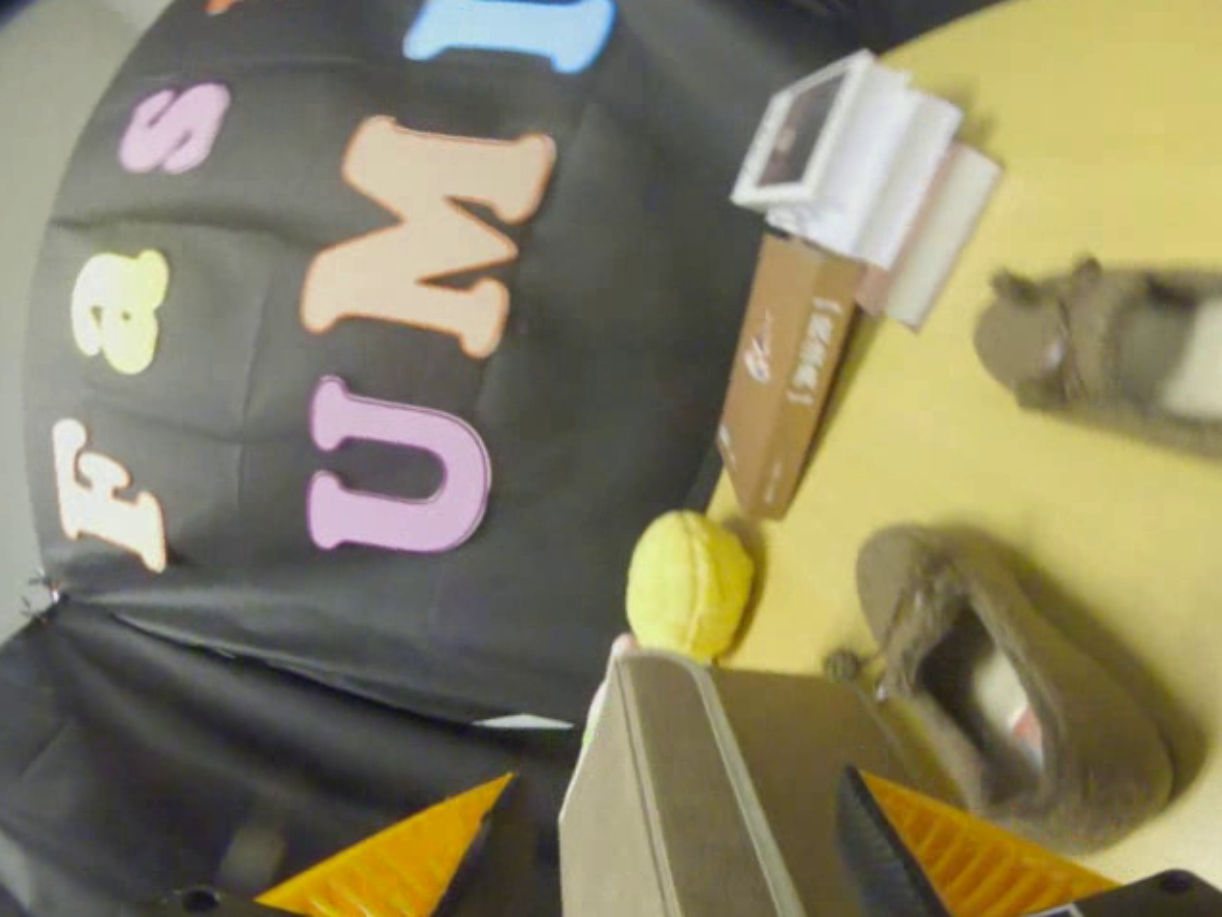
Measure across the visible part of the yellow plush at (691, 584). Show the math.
Real size ≈ 12.5 cm
Endpoints: (630, 569), (748, 599)
Size in pixels = √((748 - 630)² + (599 - 569)²) = 122 px
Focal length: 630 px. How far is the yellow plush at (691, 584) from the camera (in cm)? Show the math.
Depth = focal length × real size / size in pixels = 630 × 12.5 / 122 = 64.5 cm
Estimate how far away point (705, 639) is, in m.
0.621
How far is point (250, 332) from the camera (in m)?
0.788
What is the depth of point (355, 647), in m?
1.086
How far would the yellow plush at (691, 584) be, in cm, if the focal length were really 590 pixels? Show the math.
Depth = focal length × real size / size in pixels = 590 × 12.5 / 122 = 60.5 cm
